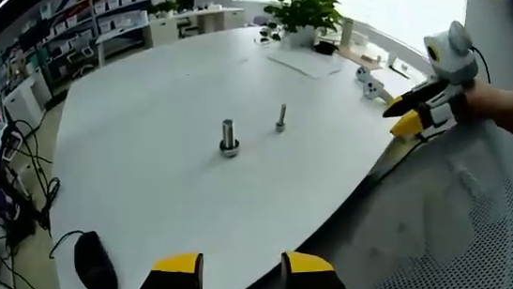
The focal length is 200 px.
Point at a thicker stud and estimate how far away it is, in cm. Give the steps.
Pixel: (229, 138)
Edge pixels: (229, 119), (229, 157)
Apparent size = 157 - 119 = 38 px
Real size ≈ 6.7 cm
Distance = focal length * real size / apparent size = 200 * 6.7 / 38 = 35.3 cm
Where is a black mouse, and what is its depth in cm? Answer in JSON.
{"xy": [96, 265], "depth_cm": 20.4}
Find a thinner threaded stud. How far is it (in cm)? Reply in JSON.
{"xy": [280, 123], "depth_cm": 40.3}
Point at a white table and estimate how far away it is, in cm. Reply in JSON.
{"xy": [143, 173], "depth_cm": 33.6}
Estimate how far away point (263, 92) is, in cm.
51.7
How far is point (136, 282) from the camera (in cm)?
21.2
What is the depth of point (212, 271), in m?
0.23
